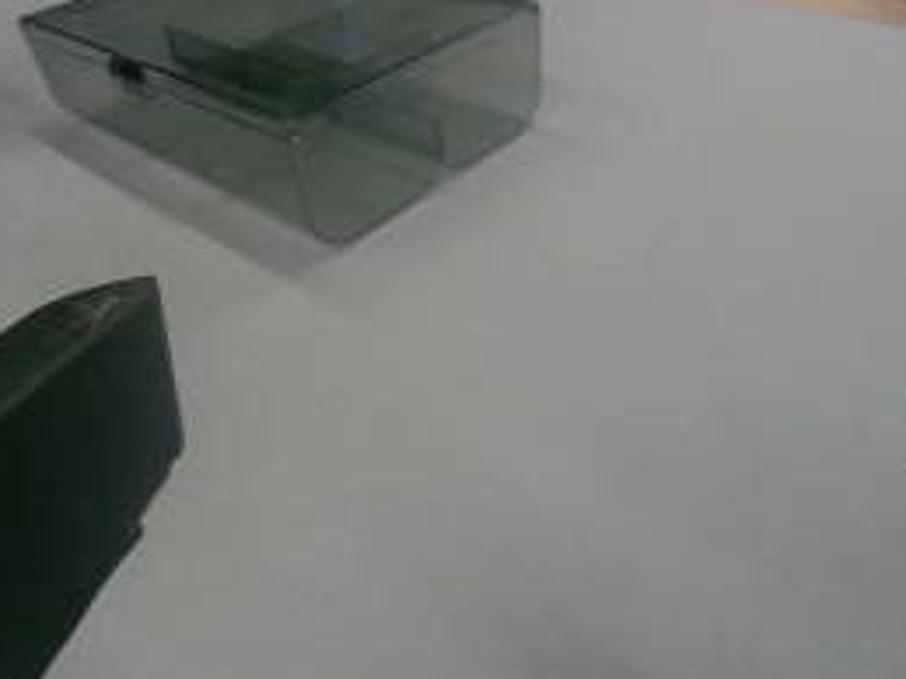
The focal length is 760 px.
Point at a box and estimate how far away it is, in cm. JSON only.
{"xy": [341, 92], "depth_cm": 23.5}
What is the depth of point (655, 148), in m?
0.30
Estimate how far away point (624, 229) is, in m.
0.26
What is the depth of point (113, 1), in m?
0.34
